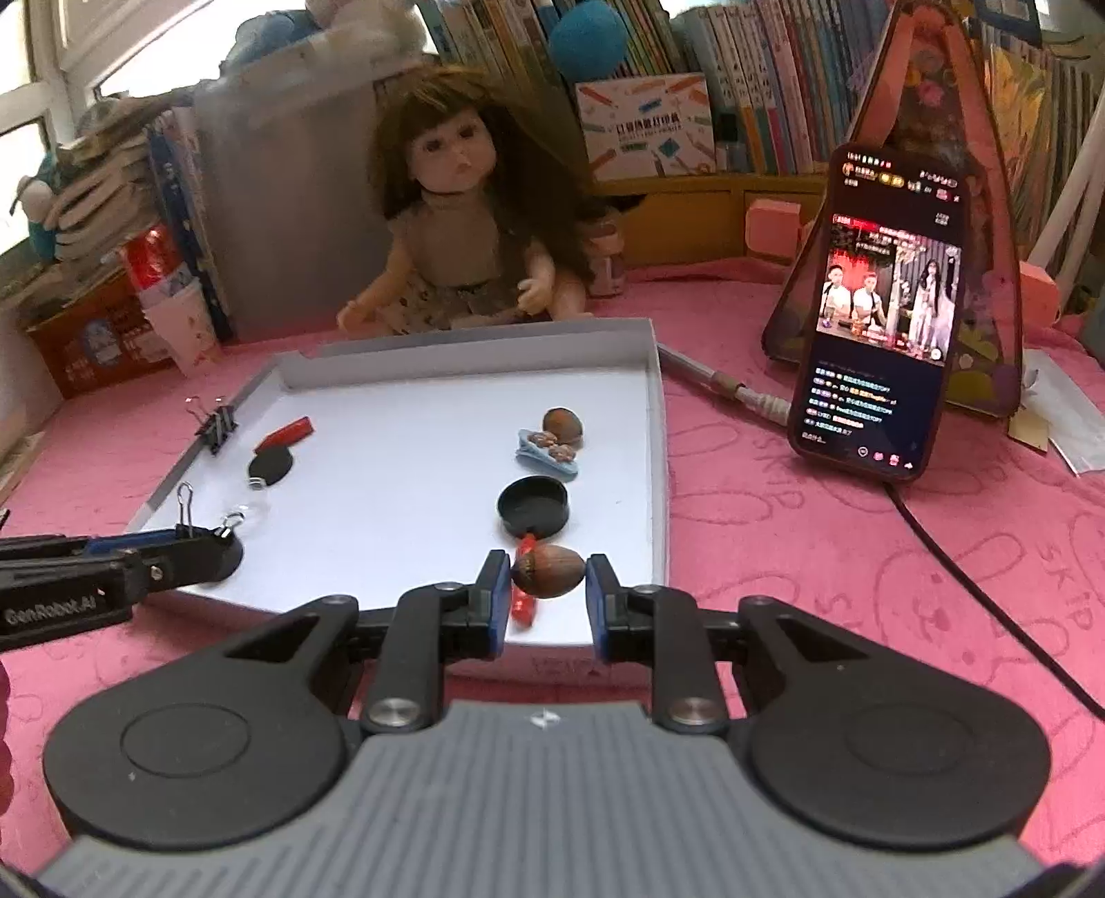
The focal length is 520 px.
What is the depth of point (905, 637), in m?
0.16
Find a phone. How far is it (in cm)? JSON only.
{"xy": [888, 304], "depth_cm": 20.7}
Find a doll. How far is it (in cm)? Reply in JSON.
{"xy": [481, 204], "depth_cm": 37.1}
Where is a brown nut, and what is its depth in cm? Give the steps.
Location: (561, 422)
Opposite edges: (547, 411), (580, 439)
Span in the image = √((580 − 547)² + (439 − 411)²) = 43 px
True span ≈ 2.4 cm
Distance from the camera = focal length × true span ÷ span in the image = 520 × 2.4 ÷ 43 = 29.0 cm
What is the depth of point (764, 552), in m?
0.21
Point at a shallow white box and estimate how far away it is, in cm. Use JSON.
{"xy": [385, 503], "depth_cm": 27.4}
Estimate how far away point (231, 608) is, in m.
0.19
